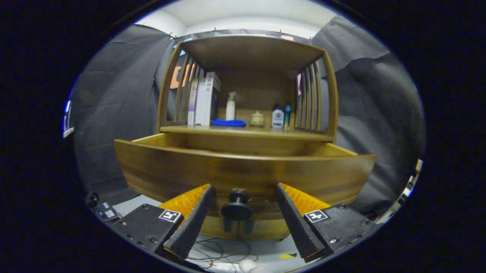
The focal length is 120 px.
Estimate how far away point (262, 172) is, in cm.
13.9
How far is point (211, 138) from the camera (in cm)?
40.6
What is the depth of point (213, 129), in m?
0.345
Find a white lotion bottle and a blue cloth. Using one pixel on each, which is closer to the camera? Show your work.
White lotion bottle: at (230, 104), depth ≈ 59.8 cm
Blue cloth: at (237, 122), depth ≈ 51.3 cm
Depths: 51.3 < 59.8
Closer: blue cloth
